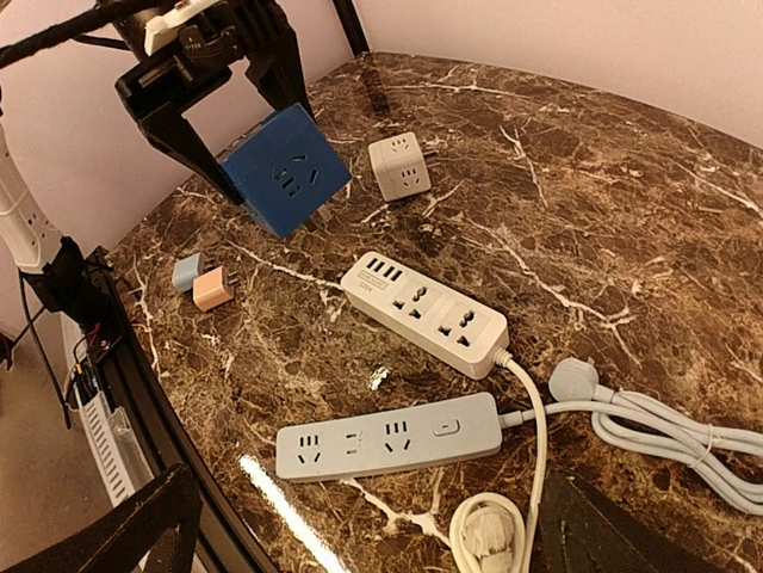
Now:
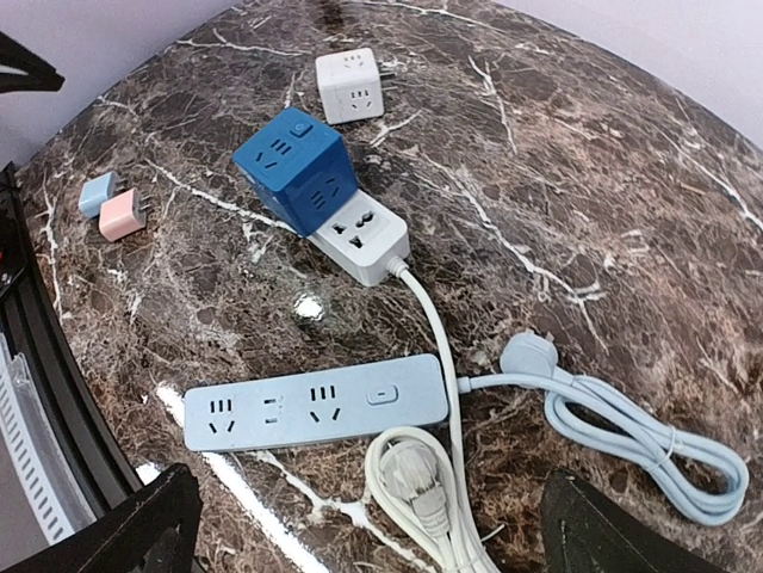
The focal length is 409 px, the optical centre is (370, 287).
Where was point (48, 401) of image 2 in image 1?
[147, 446]
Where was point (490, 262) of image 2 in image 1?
[531, 302]
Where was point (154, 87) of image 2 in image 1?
hidden
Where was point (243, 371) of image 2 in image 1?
[327, 411]
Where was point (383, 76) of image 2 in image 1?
[427, 155]
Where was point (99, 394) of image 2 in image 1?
[197, 438]
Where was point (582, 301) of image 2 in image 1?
[614, 325]
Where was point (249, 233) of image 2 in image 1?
[326, 298]
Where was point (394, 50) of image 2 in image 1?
[434, 129]
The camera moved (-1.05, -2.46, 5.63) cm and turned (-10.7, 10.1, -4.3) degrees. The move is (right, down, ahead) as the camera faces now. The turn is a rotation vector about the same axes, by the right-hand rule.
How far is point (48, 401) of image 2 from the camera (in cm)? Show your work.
Same point in image 1: (147, 446)
Lens distortion: too large to triangulate
Depth by eye ≈ 28.9 cm
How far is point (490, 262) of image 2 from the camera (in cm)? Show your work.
Same point in image 1: (531, 302)
Lens distortion: too large to triangulate
Depth by eye ≈ 30.4 cm
